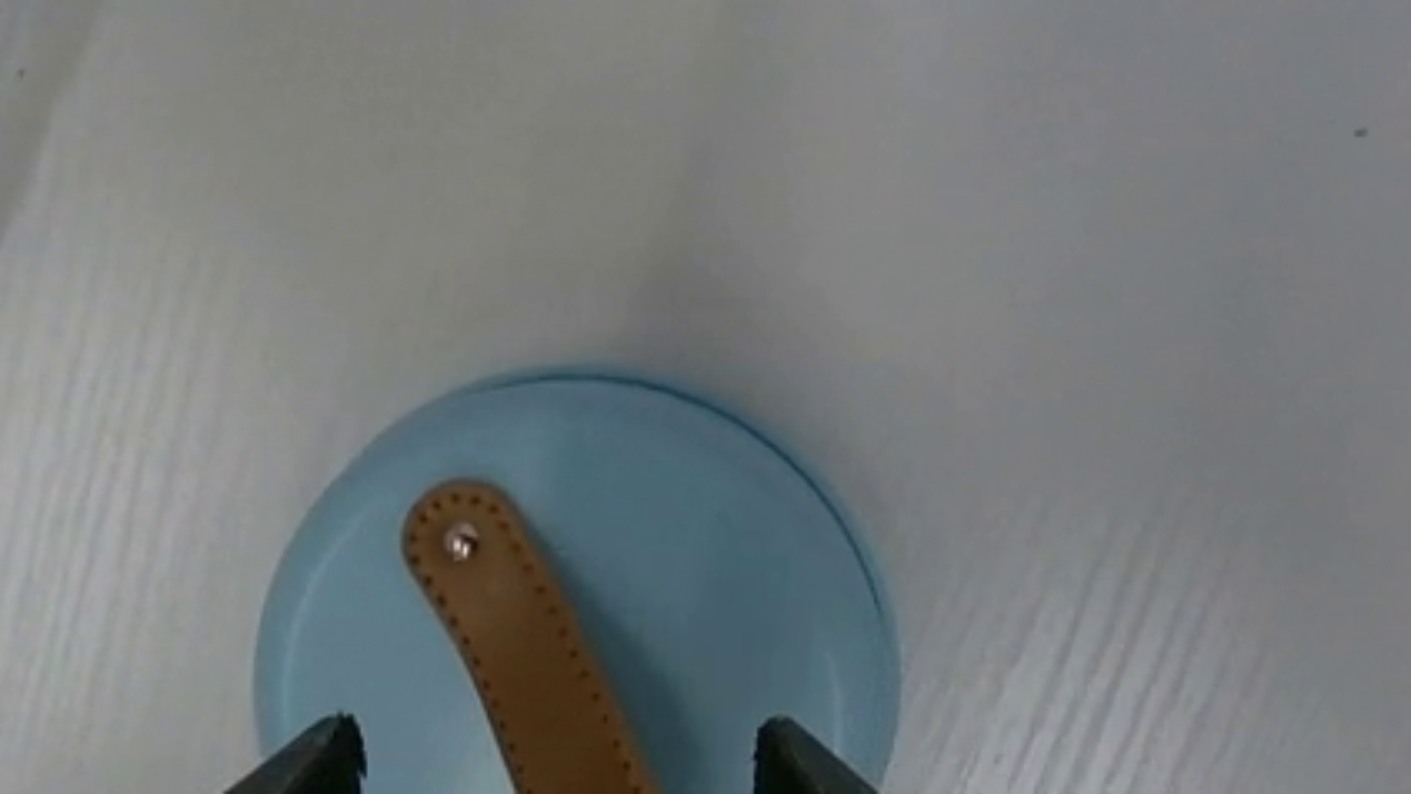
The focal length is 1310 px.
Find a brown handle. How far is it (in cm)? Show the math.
Location: (568, 748)
Edges: (500, 744), (609, 693)
Span in pixels = √((609 − 500)² + (744 − 693)²) = 120 px
Physical span ≈ 1.9 cm
Distance from the camera = focal length × physical span / span in pixels = 1310 × 1.9 / 120 = 20.7 cm
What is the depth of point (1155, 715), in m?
0.22
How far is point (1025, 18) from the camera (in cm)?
20.5
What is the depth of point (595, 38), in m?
0.21
